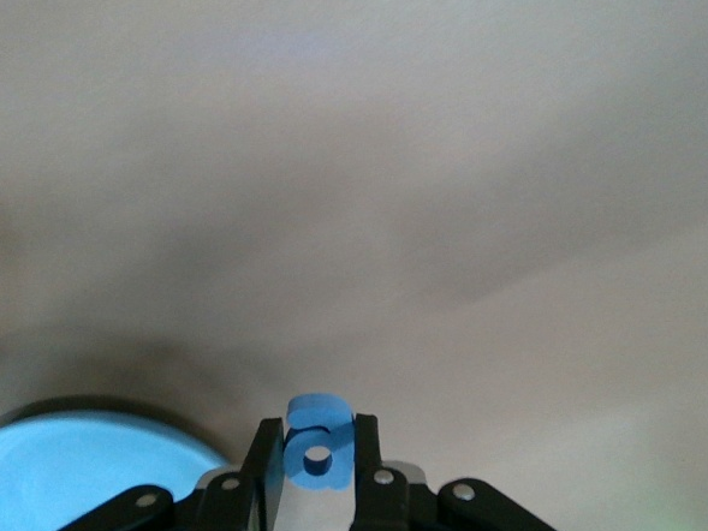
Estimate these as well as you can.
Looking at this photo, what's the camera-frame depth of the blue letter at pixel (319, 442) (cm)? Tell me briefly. Roughly 14.8 cm from the viewpoint.
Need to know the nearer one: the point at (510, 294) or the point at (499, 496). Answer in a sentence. Pretty sure it's the point at (499, 496).
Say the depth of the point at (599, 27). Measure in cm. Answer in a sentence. That's 19.6 cm.
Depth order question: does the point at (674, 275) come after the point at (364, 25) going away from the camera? Yes
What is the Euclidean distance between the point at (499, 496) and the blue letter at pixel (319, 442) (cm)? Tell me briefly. ~6.0 cm
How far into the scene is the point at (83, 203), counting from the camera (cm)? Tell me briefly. 21.6 cm from the camera.
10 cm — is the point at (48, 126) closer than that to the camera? No
